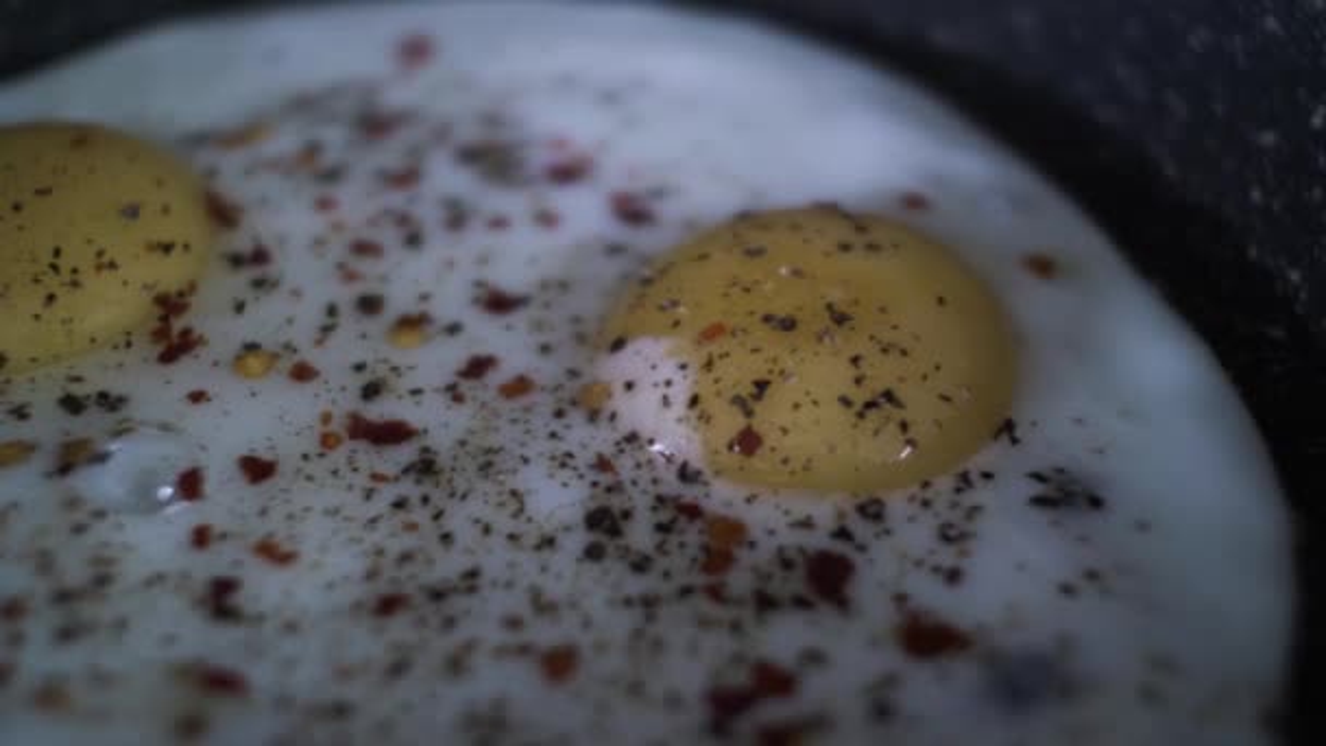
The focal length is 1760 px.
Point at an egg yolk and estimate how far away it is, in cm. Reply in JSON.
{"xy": [827, 347], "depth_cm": 16.5}
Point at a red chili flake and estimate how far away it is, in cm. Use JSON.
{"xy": [749, 694], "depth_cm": 15.3}
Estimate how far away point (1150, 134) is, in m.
0.196
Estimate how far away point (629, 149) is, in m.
0.204
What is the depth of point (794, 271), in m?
0.171
